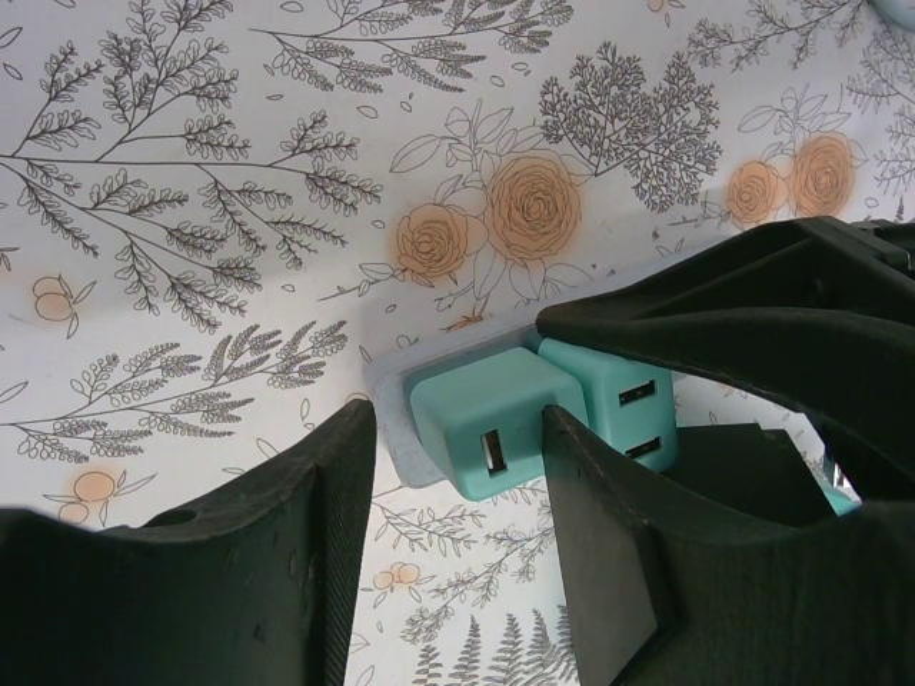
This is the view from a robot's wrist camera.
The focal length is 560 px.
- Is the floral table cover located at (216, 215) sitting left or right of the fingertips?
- left
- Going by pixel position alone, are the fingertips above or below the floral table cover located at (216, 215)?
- below
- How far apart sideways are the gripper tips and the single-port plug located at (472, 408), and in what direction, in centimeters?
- right by 0.4 centimetres
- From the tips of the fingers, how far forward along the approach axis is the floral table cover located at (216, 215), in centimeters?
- 6.3 centimetres
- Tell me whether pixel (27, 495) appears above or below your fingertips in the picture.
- below
